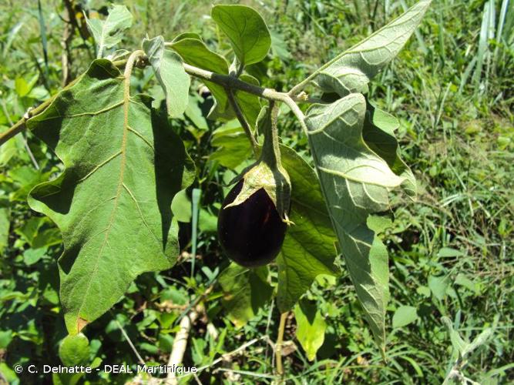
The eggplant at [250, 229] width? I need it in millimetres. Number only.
48
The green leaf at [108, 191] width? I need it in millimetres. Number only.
105
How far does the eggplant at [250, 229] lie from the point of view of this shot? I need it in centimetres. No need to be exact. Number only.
61
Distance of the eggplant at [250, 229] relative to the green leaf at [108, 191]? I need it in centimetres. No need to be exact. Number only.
10
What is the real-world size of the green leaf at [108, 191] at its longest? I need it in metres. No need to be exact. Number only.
0.17
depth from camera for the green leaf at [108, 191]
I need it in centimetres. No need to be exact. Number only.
60
